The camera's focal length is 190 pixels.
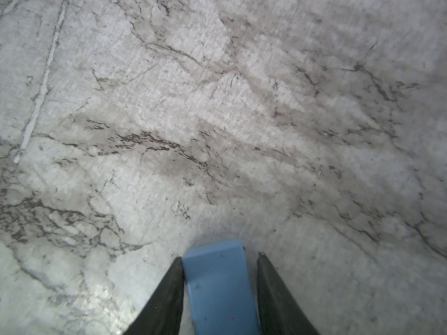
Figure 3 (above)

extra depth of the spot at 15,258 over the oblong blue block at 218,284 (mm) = 24
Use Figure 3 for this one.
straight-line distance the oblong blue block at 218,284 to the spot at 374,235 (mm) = 85
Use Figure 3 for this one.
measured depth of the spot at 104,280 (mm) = 103
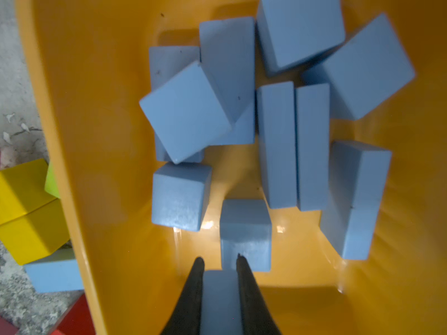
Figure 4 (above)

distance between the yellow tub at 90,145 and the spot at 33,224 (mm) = 96
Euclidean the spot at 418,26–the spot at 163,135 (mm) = 128
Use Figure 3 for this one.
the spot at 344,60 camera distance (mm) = 113
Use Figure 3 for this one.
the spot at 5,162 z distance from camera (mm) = 114
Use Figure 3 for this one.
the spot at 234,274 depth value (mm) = 83
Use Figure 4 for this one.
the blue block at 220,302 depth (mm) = 72
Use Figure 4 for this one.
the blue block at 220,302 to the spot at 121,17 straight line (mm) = 125
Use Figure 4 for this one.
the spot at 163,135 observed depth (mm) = 82
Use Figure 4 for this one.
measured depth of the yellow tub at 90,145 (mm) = 79
